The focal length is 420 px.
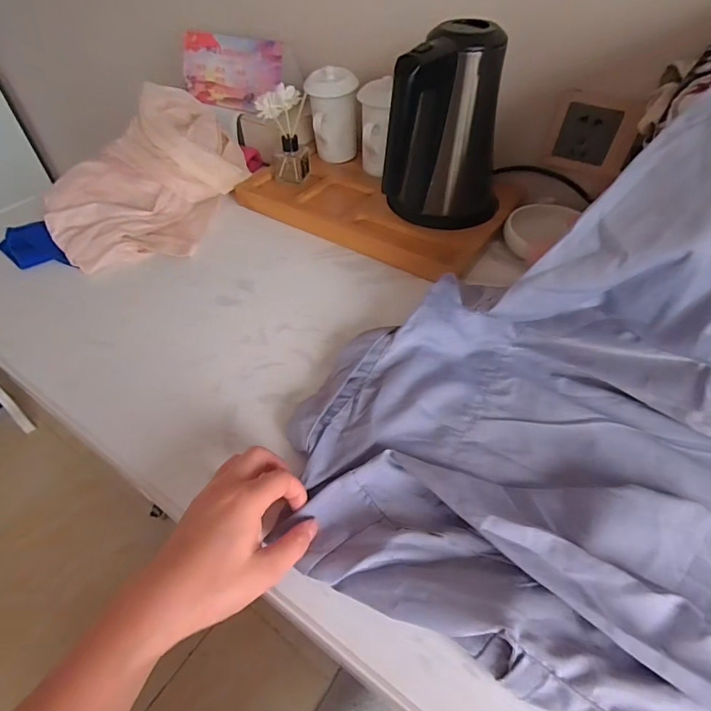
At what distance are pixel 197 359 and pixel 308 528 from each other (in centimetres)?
23.4

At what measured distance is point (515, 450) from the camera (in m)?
0.369

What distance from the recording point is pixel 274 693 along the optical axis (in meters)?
0.812

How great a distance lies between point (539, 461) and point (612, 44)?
22.16 inches

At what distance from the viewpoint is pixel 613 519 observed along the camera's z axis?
30.1 centimetres

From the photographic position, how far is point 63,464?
45.35 inches

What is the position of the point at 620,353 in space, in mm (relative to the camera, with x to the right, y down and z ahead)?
(227, -2, 363)

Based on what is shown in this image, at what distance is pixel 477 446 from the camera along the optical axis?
36.9cm

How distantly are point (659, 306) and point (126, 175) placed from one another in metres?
0.625

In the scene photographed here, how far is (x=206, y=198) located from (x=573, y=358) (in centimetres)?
52.3

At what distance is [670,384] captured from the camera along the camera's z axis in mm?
342

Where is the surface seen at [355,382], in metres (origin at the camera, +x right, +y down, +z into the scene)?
(0.000, 0.026, 0.397)

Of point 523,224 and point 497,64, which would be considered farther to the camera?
point 523,224

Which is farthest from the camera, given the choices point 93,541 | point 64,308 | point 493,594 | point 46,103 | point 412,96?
point 46,103

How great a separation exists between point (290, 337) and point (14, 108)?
1.581m

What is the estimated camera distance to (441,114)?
0.484 meters

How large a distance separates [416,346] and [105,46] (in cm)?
163.0

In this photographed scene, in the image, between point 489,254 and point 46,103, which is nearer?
point 489,254

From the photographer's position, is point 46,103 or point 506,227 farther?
point 46,103

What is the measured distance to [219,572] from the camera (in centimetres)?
24.6

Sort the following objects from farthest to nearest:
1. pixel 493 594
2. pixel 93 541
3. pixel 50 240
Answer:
pixel 93 541 > pixel 50 240 > pixel 493 594

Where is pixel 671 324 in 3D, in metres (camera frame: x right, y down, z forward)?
(0.234, -0.023, 0.316)

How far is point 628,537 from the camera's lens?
0.969 feet
